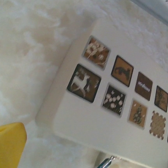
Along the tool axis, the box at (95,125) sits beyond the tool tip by 3 in.
